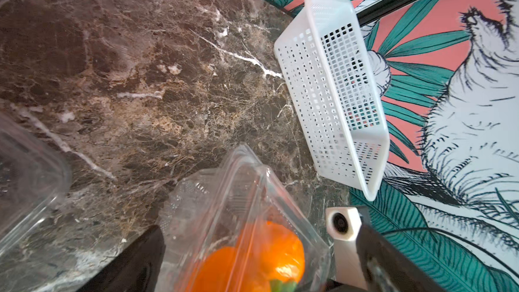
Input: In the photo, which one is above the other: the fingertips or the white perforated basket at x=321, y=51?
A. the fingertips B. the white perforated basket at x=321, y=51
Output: B. the white perforated basket at x=321, y=51
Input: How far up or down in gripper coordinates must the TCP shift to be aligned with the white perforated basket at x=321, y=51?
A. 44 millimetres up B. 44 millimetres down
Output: A. 44 millimetres up
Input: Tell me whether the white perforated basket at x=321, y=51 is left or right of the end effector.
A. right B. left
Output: A. right
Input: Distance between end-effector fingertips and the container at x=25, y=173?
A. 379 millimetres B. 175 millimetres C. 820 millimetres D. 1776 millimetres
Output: B. 175 millimetres
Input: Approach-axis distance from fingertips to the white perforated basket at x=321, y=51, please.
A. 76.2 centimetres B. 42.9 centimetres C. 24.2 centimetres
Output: C. 24.2 centimetres
